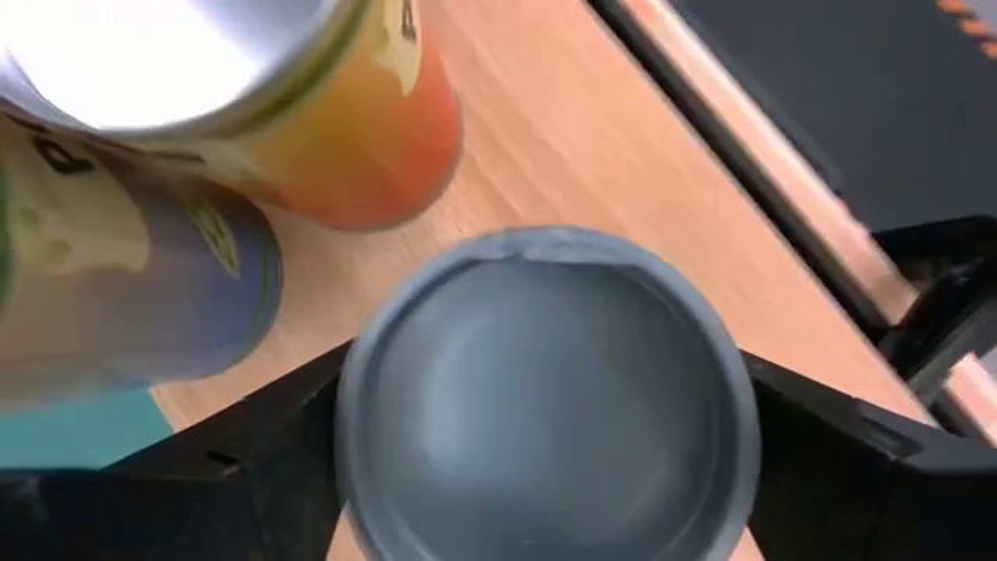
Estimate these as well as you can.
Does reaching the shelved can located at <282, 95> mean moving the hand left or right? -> Left.
